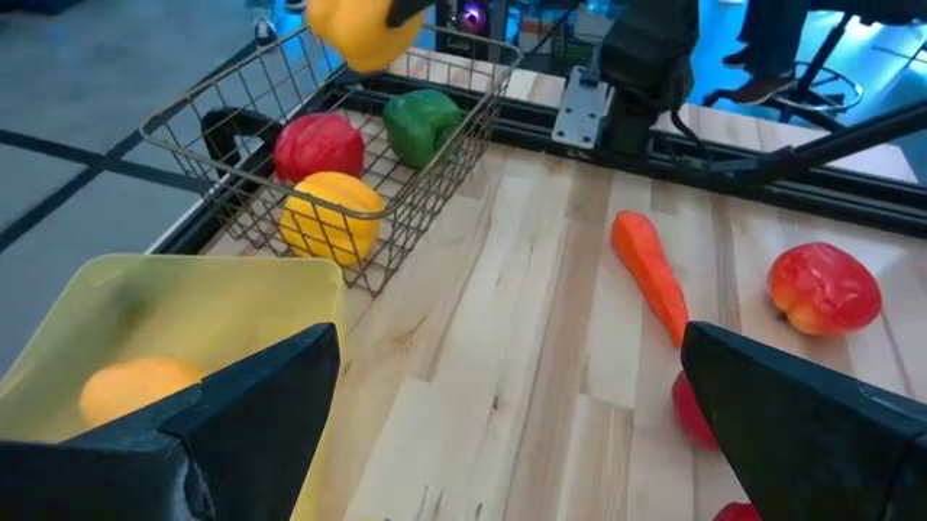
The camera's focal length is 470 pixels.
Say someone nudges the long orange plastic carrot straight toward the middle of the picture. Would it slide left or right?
left
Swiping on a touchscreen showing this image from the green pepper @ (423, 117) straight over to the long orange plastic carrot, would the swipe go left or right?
right
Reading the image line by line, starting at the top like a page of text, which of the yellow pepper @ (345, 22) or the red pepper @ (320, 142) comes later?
the red pepper
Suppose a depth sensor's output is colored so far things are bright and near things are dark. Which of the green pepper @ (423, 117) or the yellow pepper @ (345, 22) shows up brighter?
the green pepper
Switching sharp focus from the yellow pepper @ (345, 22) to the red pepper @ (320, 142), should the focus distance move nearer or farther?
farther
